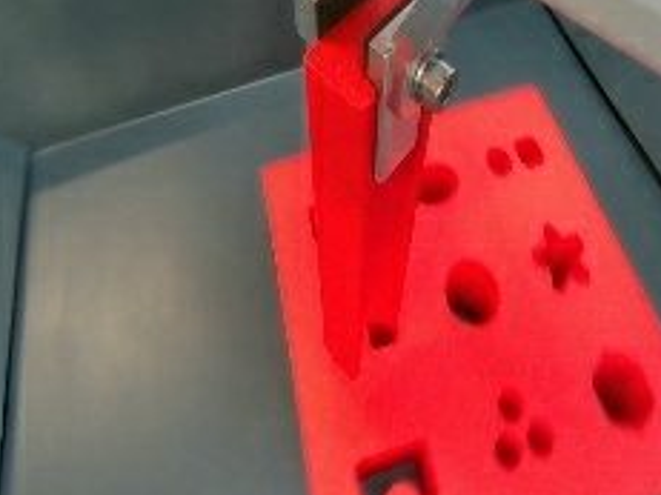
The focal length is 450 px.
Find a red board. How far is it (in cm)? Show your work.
Location: (527, 396)
Edge pixels: (298, 395), (640, 289)
Span in pixels = sqrt((640 - 298)^2 + (395 - 289)^2) = 358 px
True span ≈ 22.6 cm
Distance = focal length * true span / span in pixels = 450 * 22.6 / 358 = 28.4 cm
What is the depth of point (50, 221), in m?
0.385
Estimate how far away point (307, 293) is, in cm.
29.6
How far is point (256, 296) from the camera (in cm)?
35.0
